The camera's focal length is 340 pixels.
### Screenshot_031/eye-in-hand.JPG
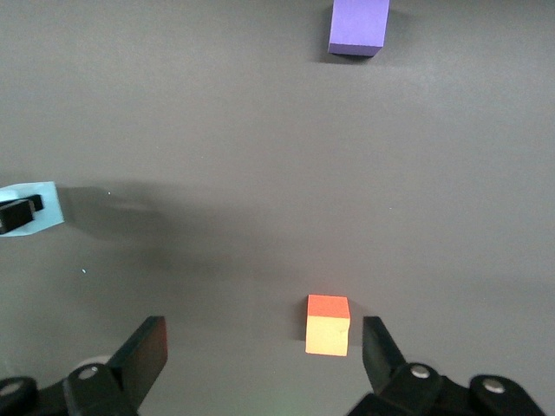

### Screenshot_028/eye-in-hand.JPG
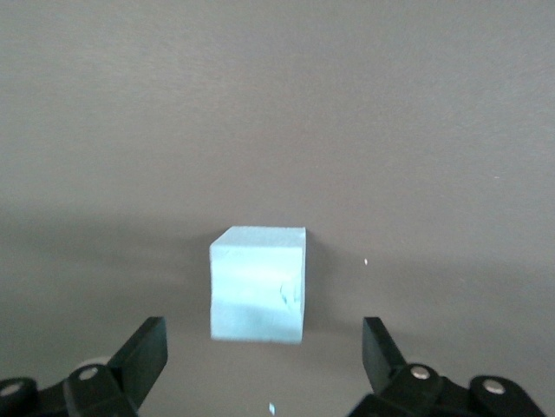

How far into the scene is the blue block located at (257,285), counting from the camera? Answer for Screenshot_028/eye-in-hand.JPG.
0.199 m
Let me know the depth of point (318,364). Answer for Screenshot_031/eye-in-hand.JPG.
0.557 m
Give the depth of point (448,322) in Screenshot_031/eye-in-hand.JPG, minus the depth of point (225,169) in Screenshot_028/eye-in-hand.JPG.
0.256 m
